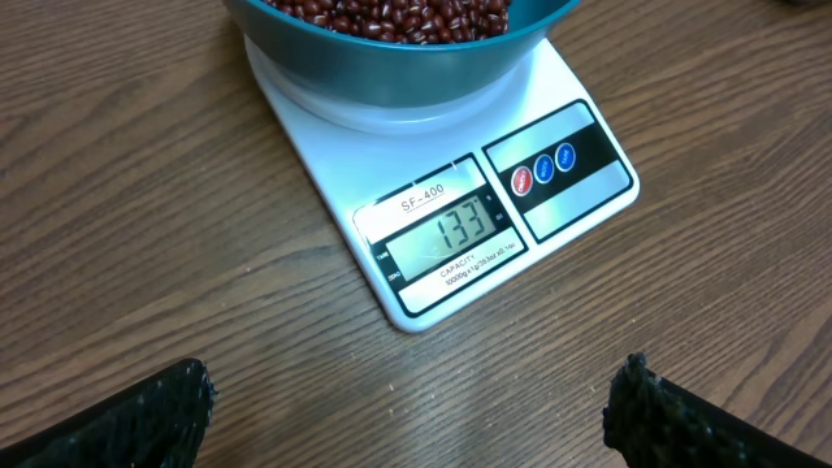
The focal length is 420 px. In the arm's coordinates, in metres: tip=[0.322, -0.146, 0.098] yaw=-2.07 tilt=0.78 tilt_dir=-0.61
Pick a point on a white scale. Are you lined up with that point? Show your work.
White scale: at (463, 182)
Where the gripper would land if it went straight down: (389, 379)
Gap right in the picture: about 0.032 m
Gap up in the picture: about 0.092 m
Picture right, in the arm's axes = (cos(yaw), sin(yaw)) = (cos(-2.07), sin(-2.07)) = (-0.479, -0.878)
Picture up, in the arm's axes = (-sin(yaw), cos(yaw)) = (0.878, -0.479)
Move = gap right * picture right + gap up * picture up = 0.032 * (-0.479, -0.878) + 0.092 * (0.878, -0.479) = (0.065, -0.072) m
New position = tip + move = (0.322, -0.146) + (0.065, -0.072) = (0.387, -0.218) m
Distance to move = sqrt(0.065^2 + (-0.072)^2) = 0.097 m
Lined up (within 0.02 m)? 0.097 >= 0.02, so no
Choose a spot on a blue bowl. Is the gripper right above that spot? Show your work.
Blue bowl: at (362, 70)
Where the gripper would land if it went straight down: (389, 379)
Gap right in the picture: about -0.017 m
Gap up in the picture: about 0.099 m
Picture right, in the arm's axes = (cos(yaw), sin(yaw)) = (cos(-2.07), sin(-2.07)) = (-0.479, -0.878)
Picture up, in the arm's axes = (-sin(yaw), cos(yaw)) = (0.878, -0.479)
Move = gap right * picture right + gap up * picture up = -0.017 * (-0.479, -0.878) + 0.099 * (0.878, -0.479) = (0.095, -0.032) m
New position = tip + move = (0.322, -0.146) + (0.095, -0.032) = (0.417, -0.178) m
Distance to move = sqrt(0.095^2 + (-0.032)^2) = 0.100 m
Lined up (within 0.02 m)? 0.100 >= 0.02, so no
